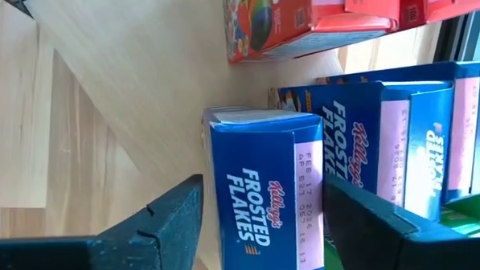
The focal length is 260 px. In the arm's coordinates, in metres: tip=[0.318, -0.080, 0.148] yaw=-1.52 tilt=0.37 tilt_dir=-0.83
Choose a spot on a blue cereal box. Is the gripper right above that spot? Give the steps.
Blue cereal box: at (264, 146)
Spot straight below the gripper: (266, 185)
Gap right in the image ≈ -0.007 m
Gap up in the image ≈ 0.019 m
Image right, in the arm's axes = (cos(yaw), sin(yaw)) = (cos(-1.52), sin(-1.52)) = (0.051, -0.999)
Image up, in the arm's axes = (-sin(yaw), cos(yaw)) = (0.999, 0.051)
Move = gap right × image right + gap up × image up = -0.007 × (0.051, -0.999) + 0.019 × (0.999, 0.051) = (0.019, 0.008) m
New position = tip + move = (0.318, -0.080) + (0.019, 0.008) = (0.337, -0.072) m
Distance to move = √(0.019² + 0.008²) = 0.021 m
Lined up (within 0.02 m)? 0.021 ≥ 0.02, so no
